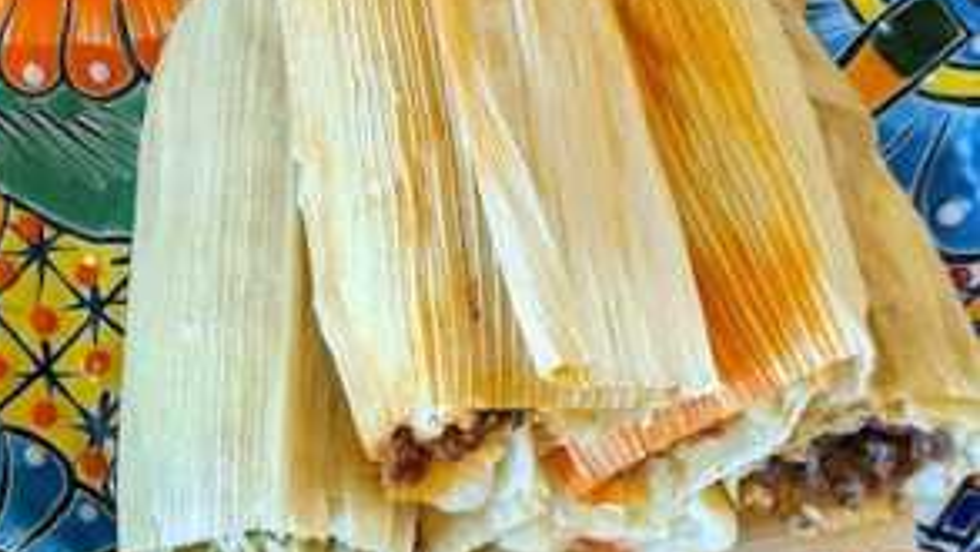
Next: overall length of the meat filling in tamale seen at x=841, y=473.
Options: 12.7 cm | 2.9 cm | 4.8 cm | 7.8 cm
4.8 cm

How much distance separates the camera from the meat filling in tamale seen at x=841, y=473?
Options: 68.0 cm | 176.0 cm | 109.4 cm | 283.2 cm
68.0 cm

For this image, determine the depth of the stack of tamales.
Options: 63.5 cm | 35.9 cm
63.5 cm

